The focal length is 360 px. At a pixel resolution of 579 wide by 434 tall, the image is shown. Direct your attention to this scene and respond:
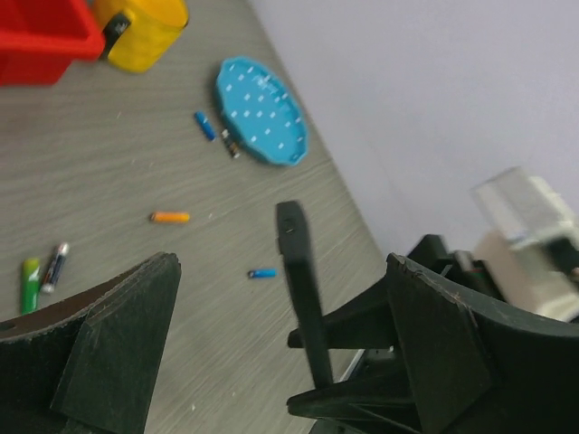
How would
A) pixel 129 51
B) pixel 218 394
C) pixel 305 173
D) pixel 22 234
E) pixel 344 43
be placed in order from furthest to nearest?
1. pixel 344 43
2. pixel 305 173
3. pixel 129 51
4. pixel 218 394
5. pixel 22 234

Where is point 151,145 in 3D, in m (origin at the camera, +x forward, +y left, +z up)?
(0.410, 0.161, 0.086)

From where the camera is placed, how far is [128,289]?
10.1 centimetres

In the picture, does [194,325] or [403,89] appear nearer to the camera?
[194,325]

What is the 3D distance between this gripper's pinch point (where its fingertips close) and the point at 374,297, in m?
0.10

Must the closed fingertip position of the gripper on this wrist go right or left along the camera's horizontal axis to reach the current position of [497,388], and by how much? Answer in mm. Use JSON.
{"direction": "right", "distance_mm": 46}

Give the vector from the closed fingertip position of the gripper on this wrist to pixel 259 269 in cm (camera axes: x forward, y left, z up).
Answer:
(30.8, 3.7, -4.7)

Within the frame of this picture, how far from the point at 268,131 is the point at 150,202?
0.26m

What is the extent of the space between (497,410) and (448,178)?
2.180ft

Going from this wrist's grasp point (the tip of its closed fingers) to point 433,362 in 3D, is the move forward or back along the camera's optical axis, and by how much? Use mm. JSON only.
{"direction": "back", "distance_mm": 47}

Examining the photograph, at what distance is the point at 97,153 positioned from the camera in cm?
35.8

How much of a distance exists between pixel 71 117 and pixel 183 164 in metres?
0.13

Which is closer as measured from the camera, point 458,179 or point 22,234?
point 22,234

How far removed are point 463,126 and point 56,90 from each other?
619mm

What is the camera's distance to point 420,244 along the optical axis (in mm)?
214

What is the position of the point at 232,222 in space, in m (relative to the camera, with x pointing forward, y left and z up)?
(0.461, 0.076, -0.005)

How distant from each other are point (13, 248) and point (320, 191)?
47.4 cm

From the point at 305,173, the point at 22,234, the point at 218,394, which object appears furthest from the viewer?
the point at 305,173

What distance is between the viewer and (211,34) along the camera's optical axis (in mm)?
580

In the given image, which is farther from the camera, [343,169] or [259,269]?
[343,169]

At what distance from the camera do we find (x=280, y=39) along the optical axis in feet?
2.48

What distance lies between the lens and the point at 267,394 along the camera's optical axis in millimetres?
403

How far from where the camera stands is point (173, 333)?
0.35 m

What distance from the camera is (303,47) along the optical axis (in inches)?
29.04

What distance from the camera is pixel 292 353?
0.46 meters

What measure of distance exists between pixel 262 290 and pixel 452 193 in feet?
1.43

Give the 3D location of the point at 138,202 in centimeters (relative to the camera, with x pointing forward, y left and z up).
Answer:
(37.2, 15.9, 1.8)
